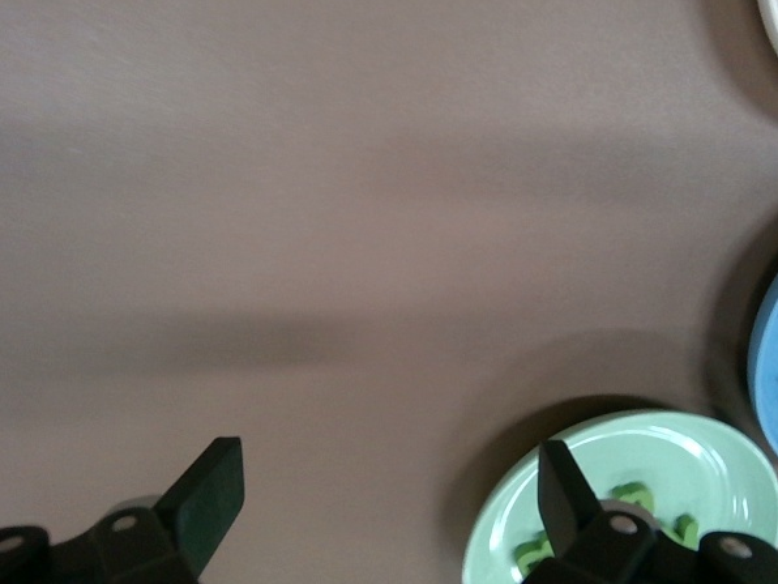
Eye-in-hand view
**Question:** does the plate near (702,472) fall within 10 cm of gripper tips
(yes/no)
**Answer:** no

